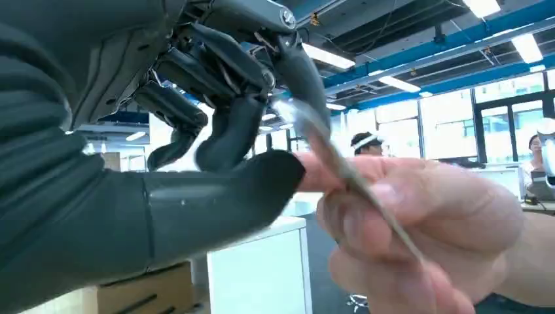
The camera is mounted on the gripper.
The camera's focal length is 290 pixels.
Relative to the camera, pixel 173,271 sits at a depth of 674 millimeters.
